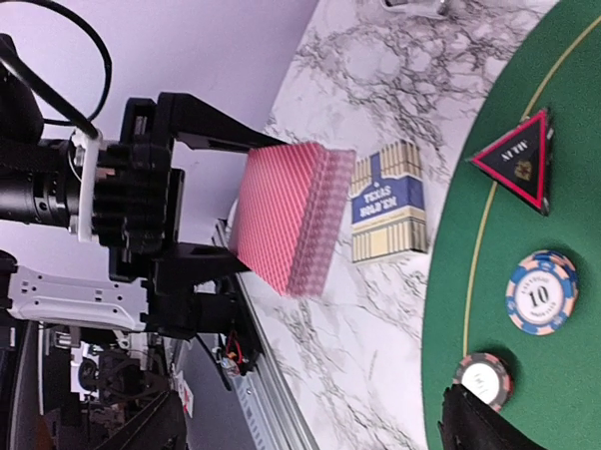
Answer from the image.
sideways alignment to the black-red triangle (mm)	123 to the right
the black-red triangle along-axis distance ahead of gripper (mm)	121
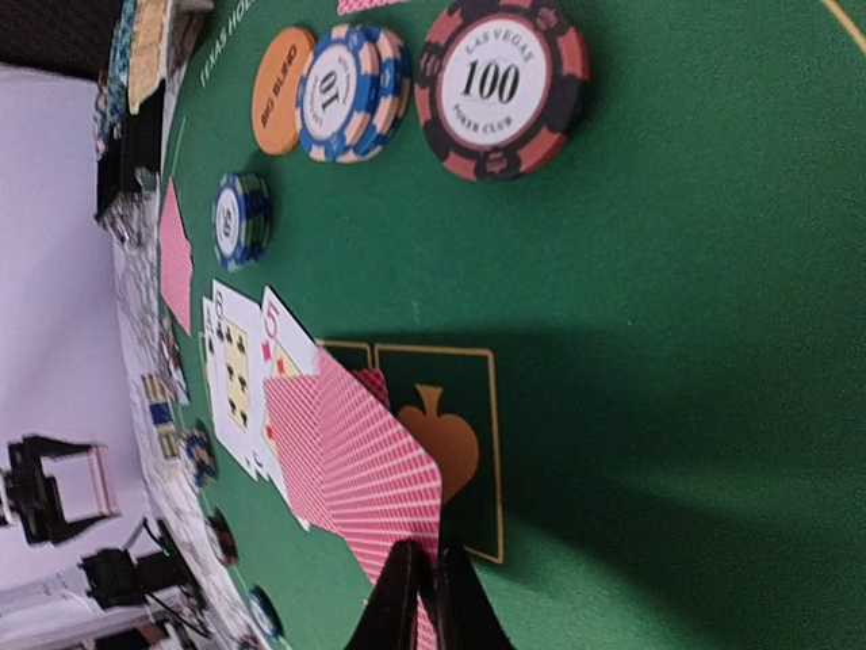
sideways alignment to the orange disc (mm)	55 to the left
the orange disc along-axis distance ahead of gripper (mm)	116
